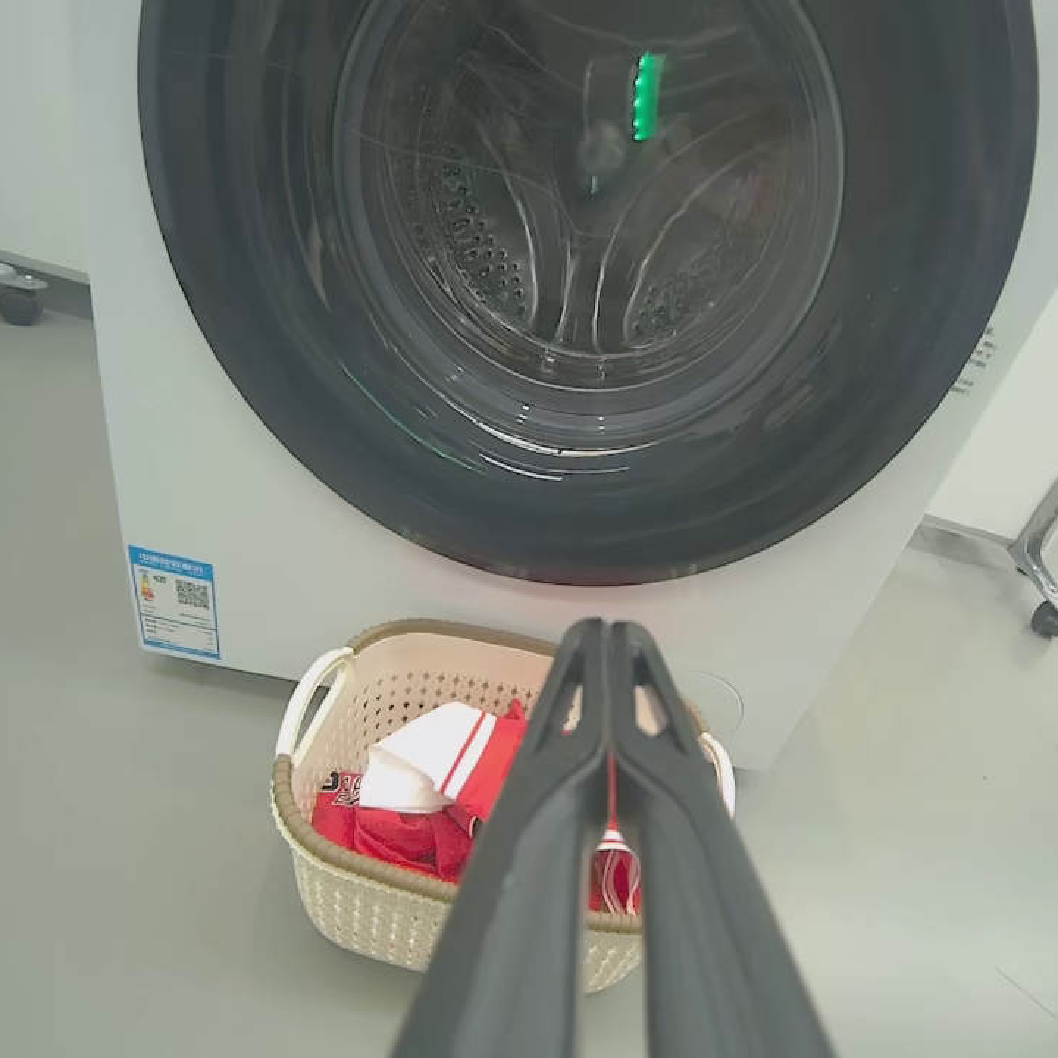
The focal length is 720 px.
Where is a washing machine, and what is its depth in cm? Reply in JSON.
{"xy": [553, 259], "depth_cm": 48.9}
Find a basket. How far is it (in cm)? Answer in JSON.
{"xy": [415, 666], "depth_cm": 56.5}
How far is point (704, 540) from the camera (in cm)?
50.1
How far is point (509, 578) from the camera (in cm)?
57.4
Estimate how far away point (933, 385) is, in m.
0.412
